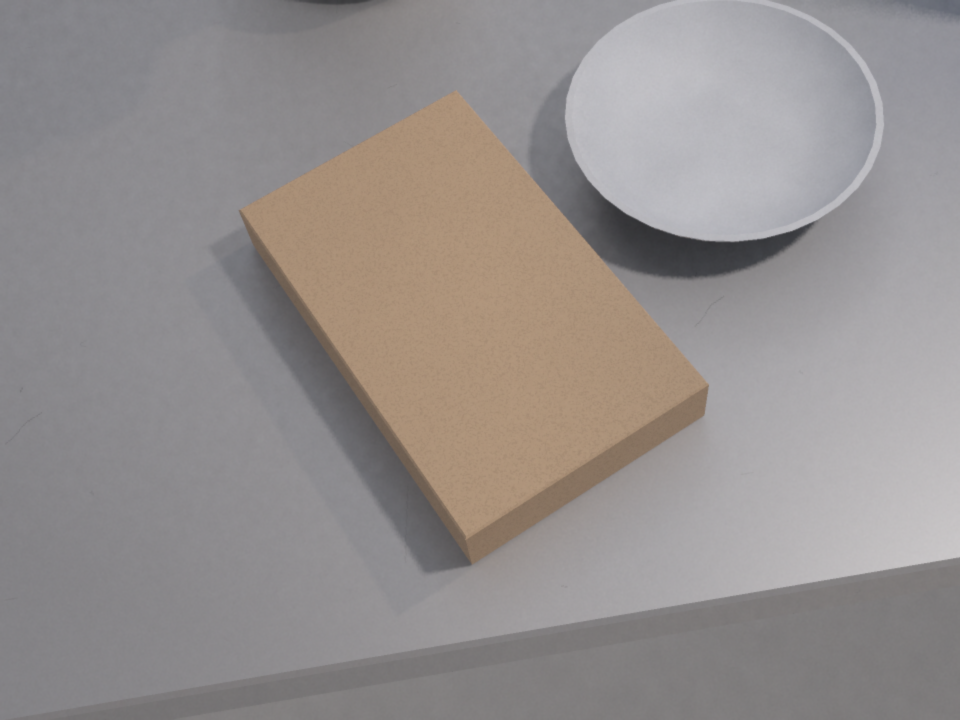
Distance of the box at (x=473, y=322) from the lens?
498 mm
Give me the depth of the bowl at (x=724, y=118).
565 mm
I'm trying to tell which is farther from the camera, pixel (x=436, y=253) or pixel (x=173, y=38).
pixel (x=173, y=38)
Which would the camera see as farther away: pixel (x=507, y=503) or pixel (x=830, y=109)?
pixel (x=830, y=109)
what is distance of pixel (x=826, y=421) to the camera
495 mm
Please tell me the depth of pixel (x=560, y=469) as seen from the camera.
465 mm
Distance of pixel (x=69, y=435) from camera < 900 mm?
yes
